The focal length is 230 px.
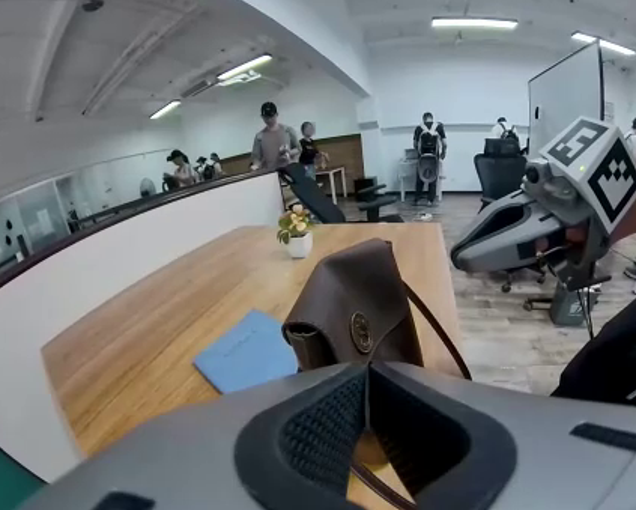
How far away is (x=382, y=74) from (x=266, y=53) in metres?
2.209

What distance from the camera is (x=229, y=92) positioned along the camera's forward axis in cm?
501.3

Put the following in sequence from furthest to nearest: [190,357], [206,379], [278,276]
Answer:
[278,276] > [190,357] > [206,379]

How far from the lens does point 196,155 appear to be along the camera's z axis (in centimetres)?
617.7

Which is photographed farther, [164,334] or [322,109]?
[322,109]

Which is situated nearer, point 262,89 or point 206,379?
point 206,379

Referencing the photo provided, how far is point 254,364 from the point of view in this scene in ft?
1.125

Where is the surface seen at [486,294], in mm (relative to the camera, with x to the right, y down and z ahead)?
(1232, 307, 1382)

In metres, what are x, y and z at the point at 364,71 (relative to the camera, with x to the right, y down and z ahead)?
(0.707, -3.326, 3.349)

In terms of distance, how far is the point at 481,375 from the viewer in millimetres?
891

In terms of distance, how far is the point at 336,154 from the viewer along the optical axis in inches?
189.70

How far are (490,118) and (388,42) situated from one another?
2.502m

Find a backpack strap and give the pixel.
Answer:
(439, 331)

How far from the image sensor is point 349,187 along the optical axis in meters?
5.023

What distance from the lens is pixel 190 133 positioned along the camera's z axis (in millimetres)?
5950

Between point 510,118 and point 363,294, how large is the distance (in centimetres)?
508.4

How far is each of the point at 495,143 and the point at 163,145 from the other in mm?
7654

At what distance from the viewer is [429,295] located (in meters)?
0.430
